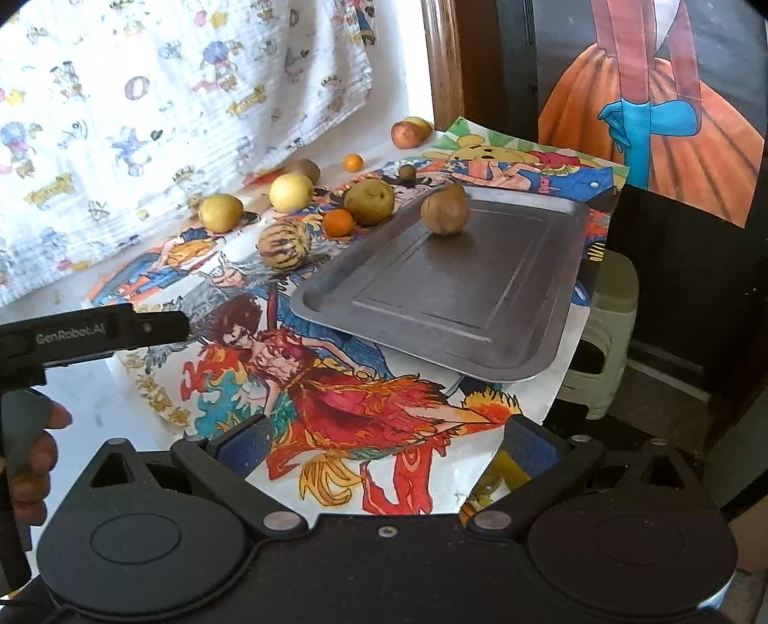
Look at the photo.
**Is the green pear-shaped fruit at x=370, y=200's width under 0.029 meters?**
No.

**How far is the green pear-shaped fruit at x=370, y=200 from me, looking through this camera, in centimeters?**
Close to 35.6 centimeters.

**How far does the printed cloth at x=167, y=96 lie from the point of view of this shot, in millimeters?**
325 millimeters or so.

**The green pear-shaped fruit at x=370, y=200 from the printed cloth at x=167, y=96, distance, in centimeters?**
My estimate is 31.7 centimeters.

